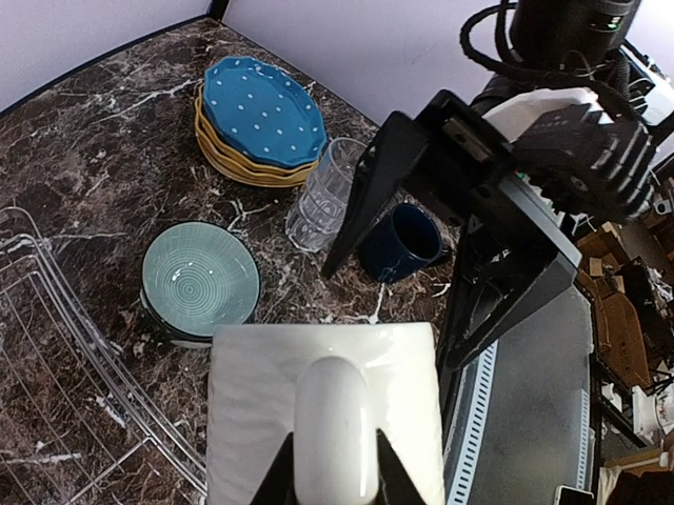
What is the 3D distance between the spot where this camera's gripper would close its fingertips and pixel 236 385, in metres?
0.037

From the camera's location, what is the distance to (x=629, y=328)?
167.3 centimetres

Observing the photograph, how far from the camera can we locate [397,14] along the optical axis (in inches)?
23.66

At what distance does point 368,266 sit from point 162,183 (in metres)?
0.297

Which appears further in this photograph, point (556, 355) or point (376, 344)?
point (556, 355)

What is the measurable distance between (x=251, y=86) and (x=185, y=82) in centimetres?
14.2

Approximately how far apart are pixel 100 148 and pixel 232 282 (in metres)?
0.266

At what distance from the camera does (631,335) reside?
64.05 inches

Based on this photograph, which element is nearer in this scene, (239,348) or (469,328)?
(239,348)

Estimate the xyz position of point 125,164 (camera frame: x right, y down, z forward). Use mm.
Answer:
(-259, -114, 403)

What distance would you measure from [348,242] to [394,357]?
2.36 inches

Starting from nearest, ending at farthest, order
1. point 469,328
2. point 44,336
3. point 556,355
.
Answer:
point 469,328, point 44,336, point 556,355

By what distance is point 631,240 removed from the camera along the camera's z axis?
296.2cm

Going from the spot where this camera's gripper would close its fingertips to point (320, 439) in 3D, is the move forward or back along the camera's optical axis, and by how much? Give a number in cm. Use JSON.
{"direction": "back", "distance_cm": 2.4}

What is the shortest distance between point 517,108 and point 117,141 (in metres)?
0.462

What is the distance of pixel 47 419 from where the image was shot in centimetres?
23.8

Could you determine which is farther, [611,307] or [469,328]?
[611,307]

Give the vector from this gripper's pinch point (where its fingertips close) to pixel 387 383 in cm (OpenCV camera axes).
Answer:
(1.6, -1.3, 1.5)

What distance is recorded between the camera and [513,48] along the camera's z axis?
16.6 centimetres

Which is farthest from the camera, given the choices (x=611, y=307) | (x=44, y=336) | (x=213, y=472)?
(x=611, y=307)

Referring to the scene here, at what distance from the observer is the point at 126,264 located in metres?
0.350

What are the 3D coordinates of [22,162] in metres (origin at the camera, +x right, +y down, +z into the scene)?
(-0.381, -0.114, 0.328)

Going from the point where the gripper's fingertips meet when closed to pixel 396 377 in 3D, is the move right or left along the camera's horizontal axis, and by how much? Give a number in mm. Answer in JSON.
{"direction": "right", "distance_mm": 19}

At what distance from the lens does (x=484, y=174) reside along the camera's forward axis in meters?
0.163

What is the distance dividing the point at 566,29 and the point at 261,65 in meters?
0.459

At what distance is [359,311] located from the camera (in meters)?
0.466

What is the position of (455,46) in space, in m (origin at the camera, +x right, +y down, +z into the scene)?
(0.251, -0.409, 0.603)
